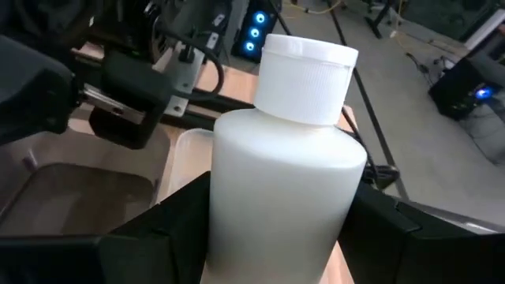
- 5.9 centimetres of clearance, enough for the white cap?
A) Yes B) No
- A
- What's the depth to the white bottle?
A) 6.8 centimetres B) 4.3 centimetres C) 2.8 centimetres D) 1.8 centimetres
- A
